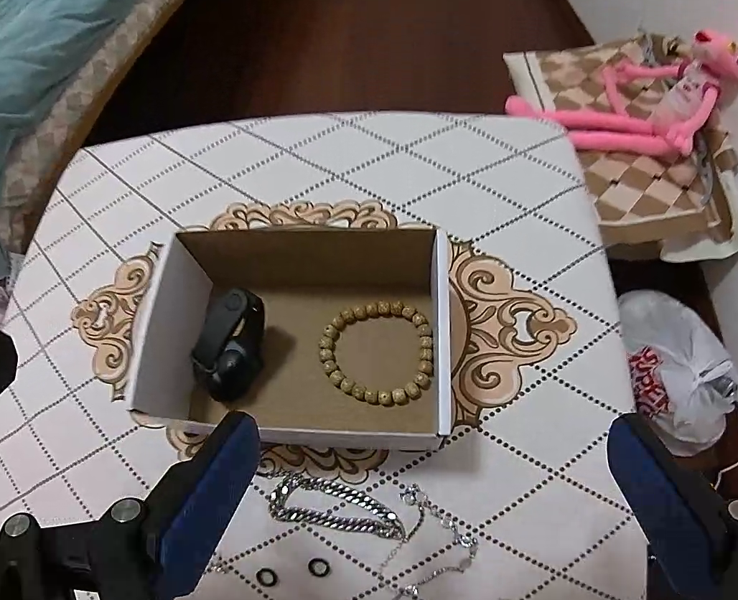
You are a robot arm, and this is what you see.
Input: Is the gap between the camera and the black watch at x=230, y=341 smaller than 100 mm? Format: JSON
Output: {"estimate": false}
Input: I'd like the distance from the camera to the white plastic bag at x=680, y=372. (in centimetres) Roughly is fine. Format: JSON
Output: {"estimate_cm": 52}
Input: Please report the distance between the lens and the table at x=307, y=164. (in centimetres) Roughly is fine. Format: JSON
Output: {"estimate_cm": 39}
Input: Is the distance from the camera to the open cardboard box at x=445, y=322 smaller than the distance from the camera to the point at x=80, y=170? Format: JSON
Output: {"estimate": true}
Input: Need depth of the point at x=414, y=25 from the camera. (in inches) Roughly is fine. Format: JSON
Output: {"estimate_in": 49}
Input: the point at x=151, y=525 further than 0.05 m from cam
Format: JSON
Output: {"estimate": true}
